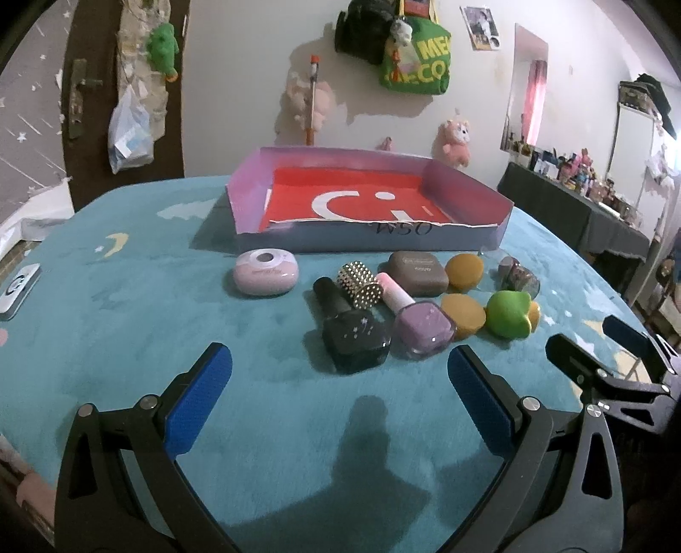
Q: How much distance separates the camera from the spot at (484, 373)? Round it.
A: 8 cm
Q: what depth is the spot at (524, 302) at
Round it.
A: 16 cm
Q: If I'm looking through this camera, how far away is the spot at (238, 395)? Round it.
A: 13 cm
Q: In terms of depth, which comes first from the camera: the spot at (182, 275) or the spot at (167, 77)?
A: The spot at (182, 275)
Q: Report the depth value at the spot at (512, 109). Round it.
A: 104 cm
